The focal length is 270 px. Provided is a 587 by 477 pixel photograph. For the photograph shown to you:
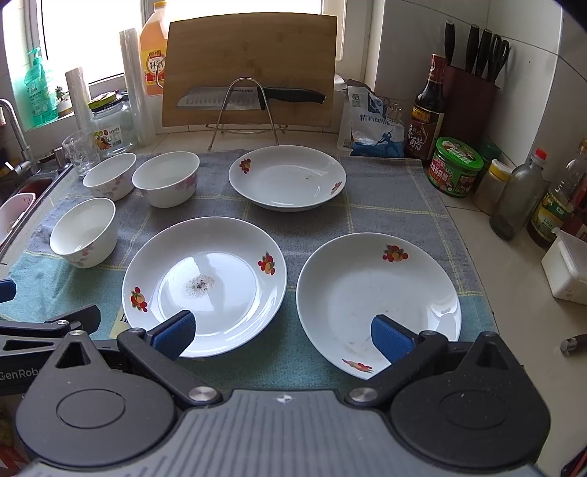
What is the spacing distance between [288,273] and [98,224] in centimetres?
29.8

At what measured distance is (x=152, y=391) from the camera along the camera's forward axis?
2.05 inches

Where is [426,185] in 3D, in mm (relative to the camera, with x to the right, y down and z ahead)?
(277, -128, 470)

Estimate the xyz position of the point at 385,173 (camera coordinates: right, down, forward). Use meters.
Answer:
(0.194, -0.149, 0.488)

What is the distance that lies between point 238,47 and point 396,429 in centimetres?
61.1

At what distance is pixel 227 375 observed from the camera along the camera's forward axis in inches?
9.49

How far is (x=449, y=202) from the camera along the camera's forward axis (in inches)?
17.39

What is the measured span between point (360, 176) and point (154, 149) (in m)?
0.46

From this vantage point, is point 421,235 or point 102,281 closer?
point 102,281

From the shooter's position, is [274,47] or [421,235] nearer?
[421,235]

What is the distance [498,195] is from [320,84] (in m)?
0.41

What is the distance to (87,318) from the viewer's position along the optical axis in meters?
0.14

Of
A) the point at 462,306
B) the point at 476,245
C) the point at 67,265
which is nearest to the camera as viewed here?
the point at 462,306

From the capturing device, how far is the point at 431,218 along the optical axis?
40.2 cm

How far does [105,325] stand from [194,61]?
52.1cm

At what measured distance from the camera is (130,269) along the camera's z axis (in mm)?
283

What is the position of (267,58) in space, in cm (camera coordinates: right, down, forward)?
(-3.3, -38.6, 44.9)

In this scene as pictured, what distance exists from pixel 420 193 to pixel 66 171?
32.39 inches

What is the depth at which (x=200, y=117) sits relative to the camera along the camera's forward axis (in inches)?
19.94

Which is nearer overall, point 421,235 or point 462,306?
point 462,306

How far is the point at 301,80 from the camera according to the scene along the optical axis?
46.6 cm

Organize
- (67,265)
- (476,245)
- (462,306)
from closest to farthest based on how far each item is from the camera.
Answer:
(462,306), (67,265), (476,245)

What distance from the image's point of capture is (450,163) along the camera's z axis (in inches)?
16.39
